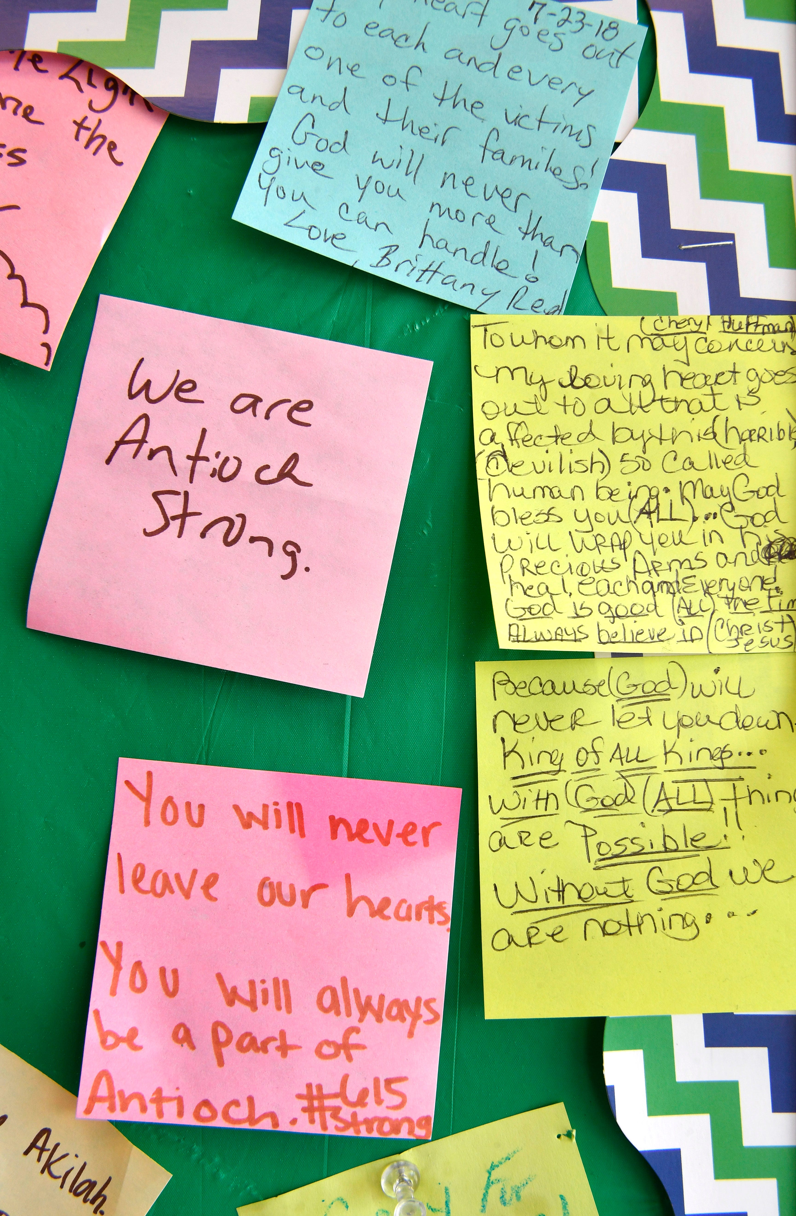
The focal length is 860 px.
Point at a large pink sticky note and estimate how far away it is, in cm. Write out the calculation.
Position in the image: (229, 494)
Opposite edges: (28, 607), (425, 392)
Apparent size = sqrt((425 - 28)**2 + (607 - 392)**2) = 451 px
Physical size ~ 10.1 cm
Depth = focal length * physical size / apparent size = 860 * 10.1 / 451 = 19.3 cm
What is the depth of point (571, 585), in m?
0.192
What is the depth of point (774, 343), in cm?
19.7
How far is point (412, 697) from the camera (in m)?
0.195
